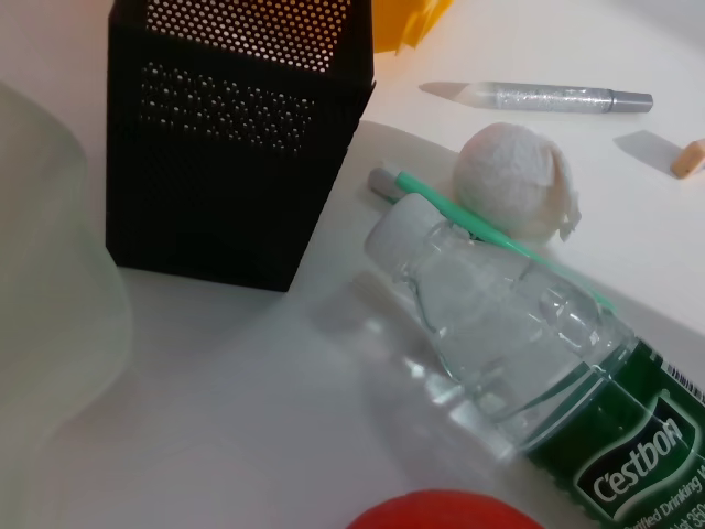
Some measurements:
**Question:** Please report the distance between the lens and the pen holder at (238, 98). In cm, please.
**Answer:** That's 19.3 centimeters.

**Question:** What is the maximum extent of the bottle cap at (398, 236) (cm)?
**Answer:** Roughly 3.1 centimeters at its longest.

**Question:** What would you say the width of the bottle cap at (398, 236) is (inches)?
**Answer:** I'd estimate 0.7 inches.

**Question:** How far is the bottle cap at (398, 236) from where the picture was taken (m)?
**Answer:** Depth: 0.252 meters.

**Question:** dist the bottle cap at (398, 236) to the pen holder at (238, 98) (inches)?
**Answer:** Around 3.4 inches, point to point.

